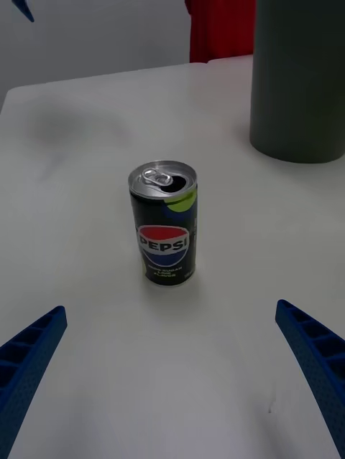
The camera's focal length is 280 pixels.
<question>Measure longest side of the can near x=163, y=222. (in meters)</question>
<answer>~0.109 m.</answer>
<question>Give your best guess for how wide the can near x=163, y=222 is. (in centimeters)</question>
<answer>~5.0 cm.</answer>
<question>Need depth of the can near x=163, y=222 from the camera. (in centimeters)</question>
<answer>~20.7 cm.</answer>
